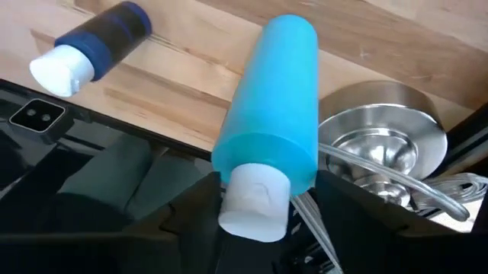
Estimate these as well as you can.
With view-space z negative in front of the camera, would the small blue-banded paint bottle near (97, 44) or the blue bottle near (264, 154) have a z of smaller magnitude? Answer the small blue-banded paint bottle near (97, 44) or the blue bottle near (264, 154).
the blue bottle
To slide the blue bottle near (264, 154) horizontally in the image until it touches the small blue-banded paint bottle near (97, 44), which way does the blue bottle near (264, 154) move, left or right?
left
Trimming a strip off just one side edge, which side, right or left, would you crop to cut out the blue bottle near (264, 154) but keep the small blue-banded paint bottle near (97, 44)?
right
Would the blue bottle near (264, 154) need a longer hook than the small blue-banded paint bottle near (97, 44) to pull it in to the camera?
no
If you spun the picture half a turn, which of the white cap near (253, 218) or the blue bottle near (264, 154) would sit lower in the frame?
the blue bottle
